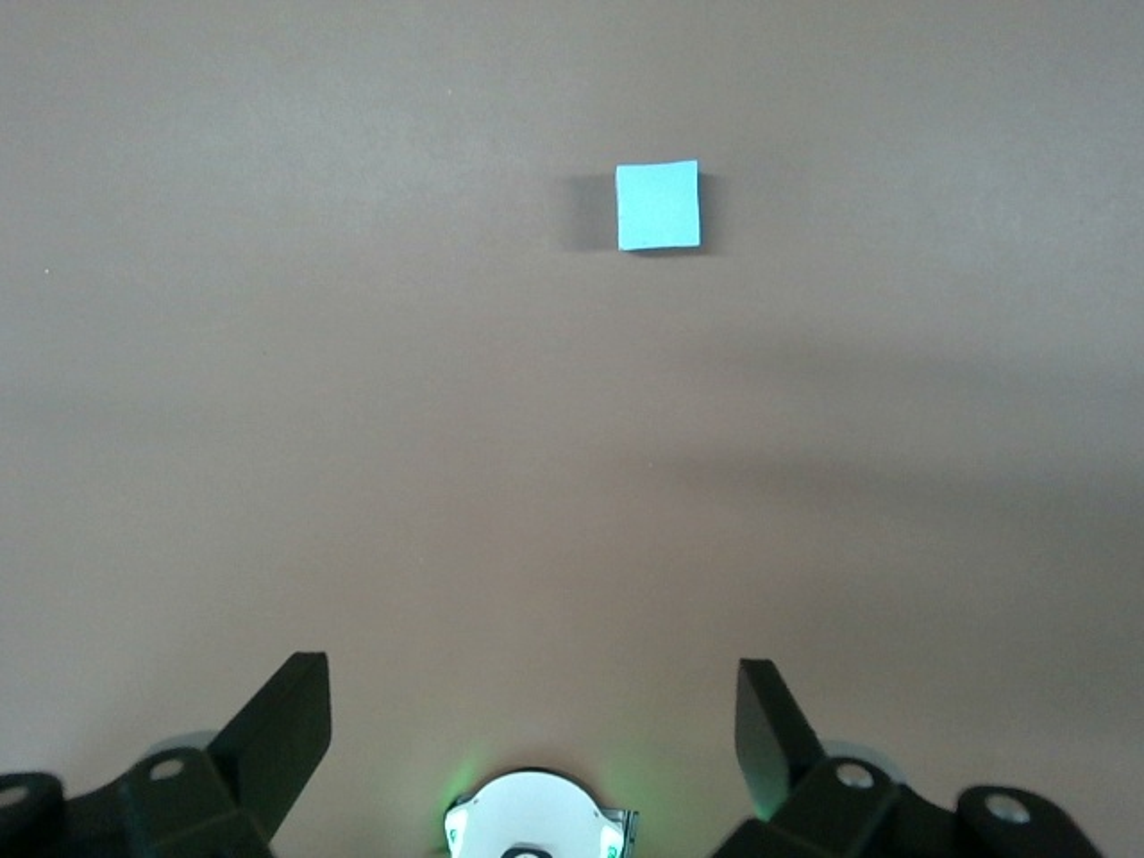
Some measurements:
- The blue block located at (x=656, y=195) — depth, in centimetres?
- Roughly 49.7 centimetres.
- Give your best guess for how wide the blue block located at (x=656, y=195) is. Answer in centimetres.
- Roughly 5.8 centimetres.
